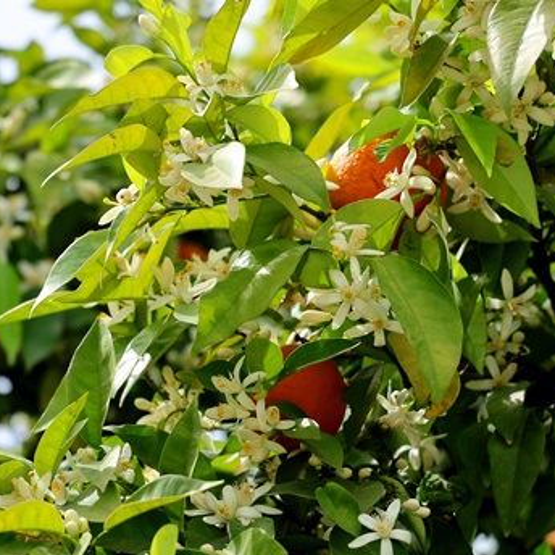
Next: overall length of the ripe orange at (375, 171). Report lengths in mm. A rough figure will do. Return JSON.
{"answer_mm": 65}
How far does the ripe orange at (375, 171) lie from the point of view of this shot in mm? A rough figure will do. Return JSON.
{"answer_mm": 1130}
